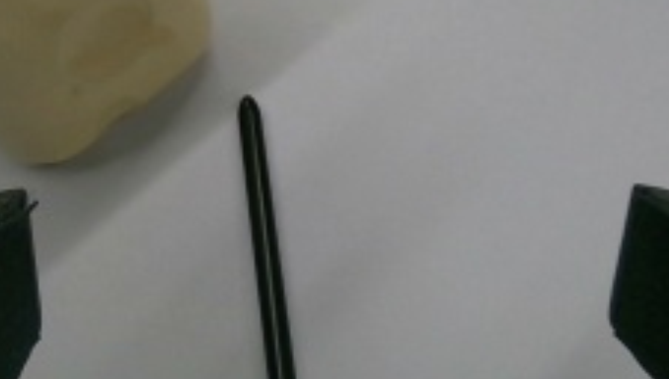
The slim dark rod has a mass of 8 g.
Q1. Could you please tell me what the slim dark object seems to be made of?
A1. It seems to be made of smooth, glossy plastic, though it could be painted or coated.

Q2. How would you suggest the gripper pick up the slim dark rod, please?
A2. Close gently across its narrow width.

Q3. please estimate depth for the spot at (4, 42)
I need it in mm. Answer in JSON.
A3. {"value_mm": 143}

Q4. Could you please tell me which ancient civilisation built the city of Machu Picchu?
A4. Machu Picchu was built by the Inca civilisation.

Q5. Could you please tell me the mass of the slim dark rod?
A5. The slim dark rod has a mass of 8 g.

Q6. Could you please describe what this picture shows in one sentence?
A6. A slim, dark, glossy rod lies on a pale surface between two dark gripper fingers, with part of a rounded tan object at the upper left.

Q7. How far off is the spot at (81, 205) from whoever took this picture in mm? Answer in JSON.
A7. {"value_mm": 192}

